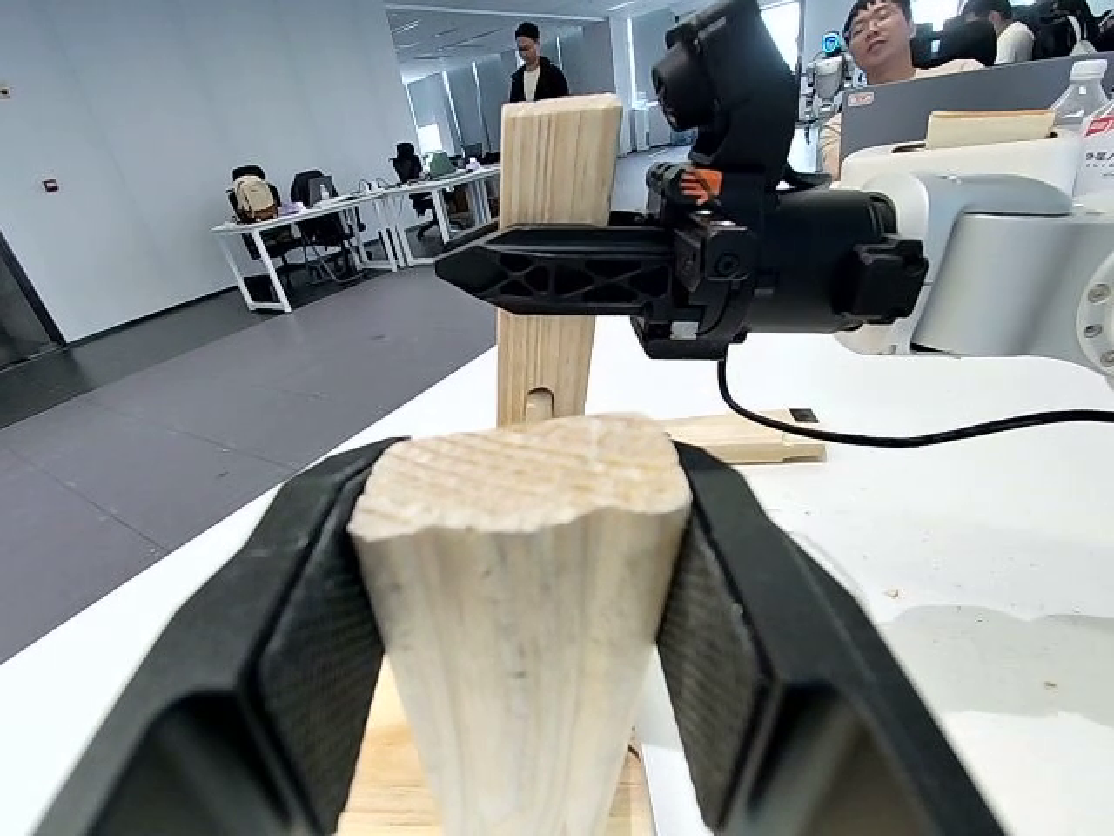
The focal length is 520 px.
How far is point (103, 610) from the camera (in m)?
0.40
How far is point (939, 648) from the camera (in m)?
0.27
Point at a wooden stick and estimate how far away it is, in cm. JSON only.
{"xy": [519, 547], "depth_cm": 6.9}
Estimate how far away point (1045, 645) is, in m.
0.26
